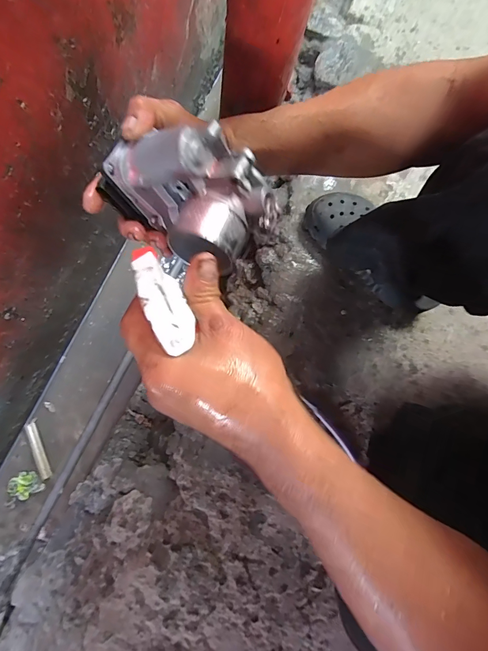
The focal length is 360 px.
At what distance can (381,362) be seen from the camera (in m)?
0.64

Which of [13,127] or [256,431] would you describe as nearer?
[256,431]

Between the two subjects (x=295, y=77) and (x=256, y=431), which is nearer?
(x=256, y=431)

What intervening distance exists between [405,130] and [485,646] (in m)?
0.36

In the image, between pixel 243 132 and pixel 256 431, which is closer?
pixel 256 431

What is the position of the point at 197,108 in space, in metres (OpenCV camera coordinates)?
(-0.149, -0.695, 1.092)

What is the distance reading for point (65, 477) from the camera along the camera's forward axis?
706mm

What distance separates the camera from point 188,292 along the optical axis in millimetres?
226

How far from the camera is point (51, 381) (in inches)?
38.69

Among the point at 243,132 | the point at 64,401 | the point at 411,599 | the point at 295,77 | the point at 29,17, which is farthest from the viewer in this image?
the point at 64,401

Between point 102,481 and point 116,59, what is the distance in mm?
751

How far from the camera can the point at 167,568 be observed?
22.08 inches

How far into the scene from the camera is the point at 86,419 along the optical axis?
3.258ft

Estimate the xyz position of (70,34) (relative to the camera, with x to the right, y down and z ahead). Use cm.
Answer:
(-24.8, -41.8, 48.0)

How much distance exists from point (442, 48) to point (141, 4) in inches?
25.11

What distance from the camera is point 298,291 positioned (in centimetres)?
63.7

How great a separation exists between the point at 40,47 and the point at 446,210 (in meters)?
0.54

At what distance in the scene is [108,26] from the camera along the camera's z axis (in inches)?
21.55

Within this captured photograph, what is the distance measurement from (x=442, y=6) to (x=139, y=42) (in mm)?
680

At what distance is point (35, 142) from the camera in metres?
0.52

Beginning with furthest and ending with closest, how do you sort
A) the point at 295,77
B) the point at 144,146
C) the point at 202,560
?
1. the point at 295,77
2. the point at 202,560
3. the point at 144,146

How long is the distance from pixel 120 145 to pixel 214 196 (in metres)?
0.09

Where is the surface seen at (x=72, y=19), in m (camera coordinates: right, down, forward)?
(-0.242, -0.434, 0.473)
